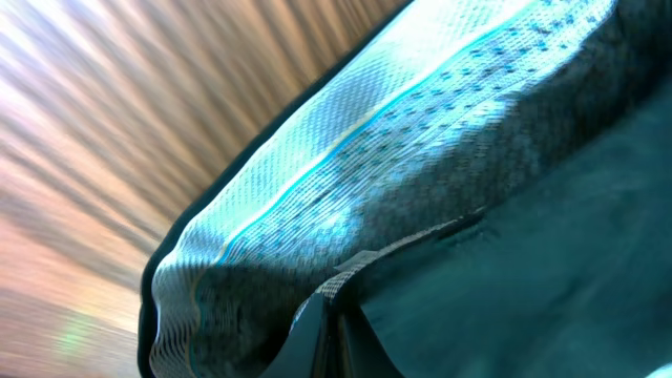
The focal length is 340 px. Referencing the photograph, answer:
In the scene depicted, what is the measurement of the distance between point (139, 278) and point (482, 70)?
0.474 ft

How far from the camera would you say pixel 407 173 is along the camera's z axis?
11.4 cm

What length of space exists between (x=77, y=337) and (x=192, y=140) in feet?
0.40

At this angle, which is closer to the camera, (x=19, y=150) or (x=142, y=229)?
(x=19, y=150)

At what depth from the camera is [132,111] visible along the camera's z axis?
3.61 inches

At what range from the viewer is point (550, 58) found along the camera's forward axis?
103 mm

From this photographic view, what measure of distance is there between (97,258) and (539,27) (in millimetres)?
164

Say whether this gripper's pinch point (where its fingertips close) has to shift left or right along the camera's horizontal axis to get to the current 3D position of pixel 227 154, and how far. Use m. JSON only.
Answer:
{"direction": "left", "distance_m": 0.033}

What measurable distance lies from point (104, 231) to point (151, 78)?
6.1cm

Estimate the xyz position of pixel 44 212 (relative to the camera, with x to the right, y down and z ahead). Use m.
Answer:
(-0.092, 0.007, 0.106)

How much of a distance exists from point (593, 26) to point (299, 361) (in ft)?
0.40

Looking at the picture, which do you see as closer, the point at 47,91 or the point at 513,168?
the point at 47,91

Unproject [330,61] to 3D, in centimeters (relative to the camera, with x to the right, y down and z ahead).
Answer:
(-0.2, -3.5, 9.2)

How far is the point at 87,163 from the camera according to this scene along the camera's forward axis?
0.10m

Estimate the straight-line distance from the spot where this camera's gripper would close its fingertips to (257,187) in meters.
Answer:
0.04

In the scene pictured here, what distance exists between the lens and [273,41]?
8.7 cm

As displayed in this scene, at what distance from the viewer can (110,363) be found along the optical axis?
0.559ft

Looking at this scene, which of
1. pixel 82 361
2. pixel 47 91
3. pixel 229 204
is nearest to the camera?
pixel 47 91

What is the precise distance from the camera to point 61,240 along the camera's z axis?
0.12 m

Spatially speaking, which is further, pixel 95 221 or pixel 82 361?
pixel 82 361

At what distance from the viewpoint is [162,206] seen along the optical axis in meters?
0.11

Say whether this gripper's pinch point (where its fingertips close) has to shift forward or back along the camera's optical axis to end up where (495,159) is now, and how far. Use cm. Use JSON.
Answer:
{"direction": "forward", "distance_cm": 2.4}

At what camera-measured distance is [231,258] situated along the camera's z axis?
117 mm

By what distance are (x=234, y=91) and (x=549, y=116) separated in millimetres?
103

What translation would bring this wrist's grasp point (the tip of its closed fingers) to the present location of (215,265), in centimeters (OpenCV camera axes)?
(-4.1, -0.8, 2.3)

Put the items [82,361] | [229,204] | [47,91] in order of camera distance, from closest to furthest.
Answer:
[47,91], [229,204], [82,361]

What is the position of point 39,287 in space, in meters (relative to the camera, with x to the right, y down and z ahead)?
(-0.112, 0.036, 0.126)
